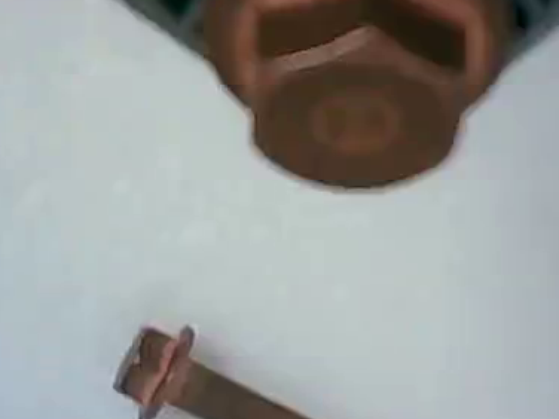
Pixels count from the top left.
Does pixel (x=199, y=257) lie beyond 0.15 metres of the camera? yep
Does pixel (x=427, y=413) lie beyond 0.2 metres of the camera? yep
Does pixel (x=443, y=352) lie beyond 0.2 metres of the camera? yep
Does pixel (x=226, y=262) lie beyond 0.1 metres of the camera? yep
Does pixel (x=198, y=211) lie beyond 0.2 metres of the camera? yep
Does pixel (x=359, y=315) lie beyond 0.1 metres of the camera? yep
